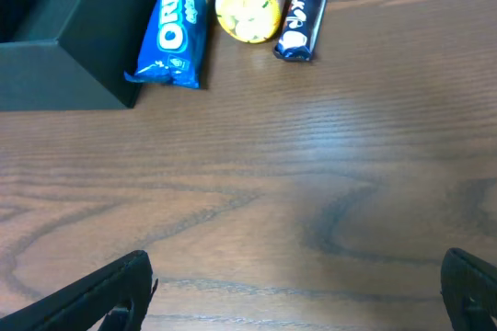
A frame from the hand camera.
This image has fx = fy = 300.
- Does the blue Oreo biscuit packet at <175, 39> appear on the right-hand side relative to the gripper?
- No.
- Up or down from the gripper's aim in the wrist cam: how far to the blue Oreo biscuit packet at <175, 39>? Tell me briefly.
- The blue Oreo biscuit packet at <175, 39> is 6.3 centimeters up.
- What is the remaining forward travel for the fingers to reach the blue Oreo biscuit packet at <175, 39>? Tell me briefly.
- Roughly 20.1 centimeters ahead of the tips.
